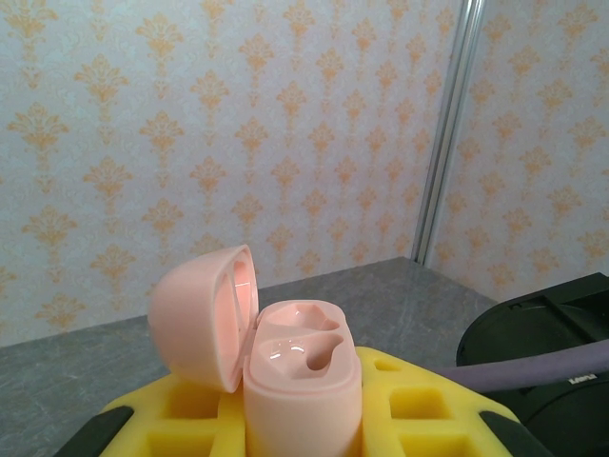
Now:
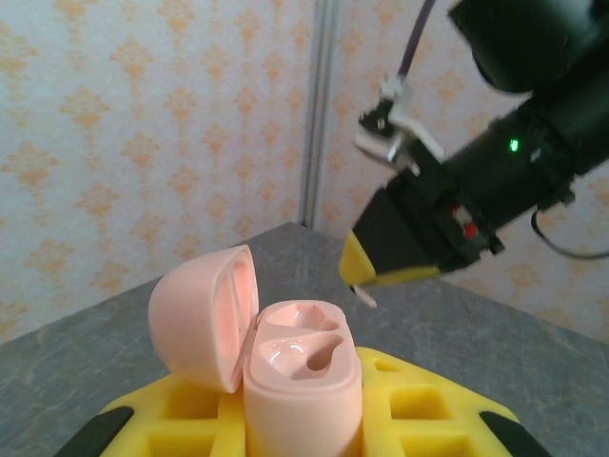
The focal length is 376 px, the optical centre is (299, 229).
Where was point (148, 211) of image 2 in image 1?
[283, 225]
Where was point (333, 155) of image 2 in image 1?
[453, 196]
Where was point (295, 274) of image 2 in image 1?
[404, 302]
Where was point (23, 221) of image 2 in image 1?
[195, 217]
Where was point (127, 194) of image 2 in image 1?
[270, 208]
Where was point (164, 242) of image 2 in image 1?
[290, 253]
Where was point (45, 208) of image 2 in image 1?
[211, 209]
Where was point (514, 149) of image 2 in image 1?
out of view
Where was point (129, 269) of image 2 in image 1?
[260, 272]
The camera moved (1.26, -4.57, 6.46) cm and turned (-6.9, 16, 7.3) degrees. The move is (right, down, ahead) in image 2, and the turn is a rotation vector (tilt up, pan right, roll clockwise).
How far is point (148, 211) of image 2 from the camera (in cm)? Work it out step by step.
In image 1: (283, 225)
Lens distortion: small
With the camera's turn undone = (283, 225) rotated by (6.9, -16, -7.3) degrees = (170, 187)
Disparity in y = 187 - 211 = -24 px
Pixels from centre = 187 - 229 = -42 px
Depth = (focal length * move down - pixels from centre * move ahead) / disparity = (376 * (-4.57) - (-42) * 6.46) / (-24) = (-1718.32 - (-271.32)) / (-24) = -1447 / (-24) = 60.3 cm
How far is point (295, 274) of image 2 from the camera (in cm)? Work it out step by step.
In image 1: (404, 302)
Lens distortion: small
With the camera's turn undone = (404, 302) rotated by (6.9, -16, -7.3) degrees = (301, 247)
Disparity in y = 247 - 274 = -27 px
Pixels from centre = 247 - 229 = 18 px
Depth = (focal length * move down - pixels from centre * move ahead) / disparity = (376 * (-4.57) - 18 * 6.46) / (-27) = (-1718.32 - 116.28) / (-27) = -1834.6 / (-27) = 67.9 cm
